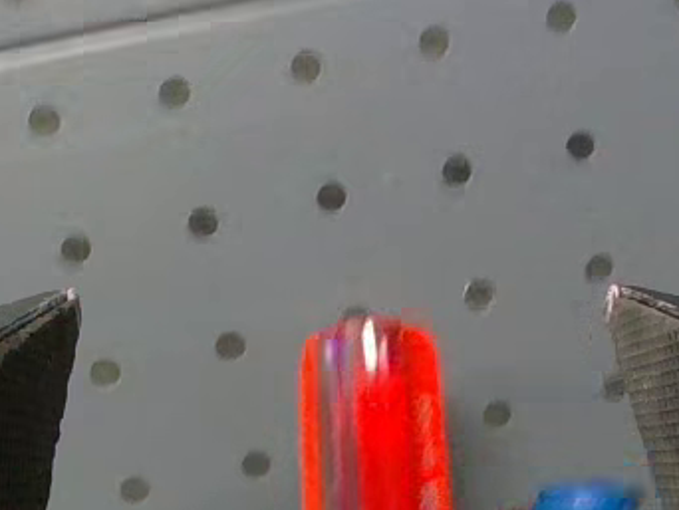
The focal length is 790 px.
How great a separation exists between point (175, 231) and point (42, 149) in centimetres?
3.6

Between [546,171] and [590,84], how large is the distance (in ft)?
0.074

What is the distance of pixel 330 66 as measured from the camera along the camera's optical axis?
0.181 meters

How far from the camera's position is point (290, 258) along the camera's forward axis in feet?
0.606

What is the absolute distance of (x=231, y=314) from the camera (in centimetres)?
18.4

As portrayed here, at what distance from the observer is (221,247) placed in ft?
0.597

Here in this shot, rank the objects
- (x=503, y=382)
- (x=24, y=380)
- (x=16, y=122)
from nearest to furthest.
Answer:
1. (x=24, y=380)
2. (x=16, y=122)
3. (x=503, y=382)

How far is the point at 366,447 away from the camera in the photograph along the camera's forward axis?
14.4cm

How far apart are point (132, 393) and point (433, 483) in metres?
0.076

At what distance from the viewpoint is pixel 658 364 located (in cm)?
9.6

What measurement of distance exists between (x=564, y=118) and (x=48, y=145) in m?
0.121

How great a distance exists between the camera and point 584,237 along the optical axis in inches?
7.63

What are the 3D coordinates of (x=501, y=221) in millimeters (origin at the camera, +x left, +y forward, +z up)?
(-38, 191, 8)

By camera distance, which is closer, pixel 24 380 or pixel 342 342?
pixel 24 380

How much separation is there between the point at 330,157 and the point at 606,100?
6.7 cm

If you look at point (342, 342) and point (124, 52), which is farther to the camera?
point (124, 52)

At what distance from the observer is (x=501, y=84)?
18.6cm

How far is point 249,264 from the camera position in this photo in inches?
7.22

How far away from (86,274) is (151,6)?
6.3cm

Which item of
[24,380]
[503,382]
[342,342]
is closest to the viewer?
[24,380]

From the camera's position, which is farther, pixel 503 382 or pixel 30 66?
pixel 503 382

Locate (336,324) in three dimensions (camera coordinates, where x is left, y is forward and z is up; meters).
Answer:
(0.001, 0.187, -0.017)

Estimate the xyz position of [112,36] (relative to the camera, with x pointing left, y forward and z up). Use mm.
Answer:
(52, 174, 50)
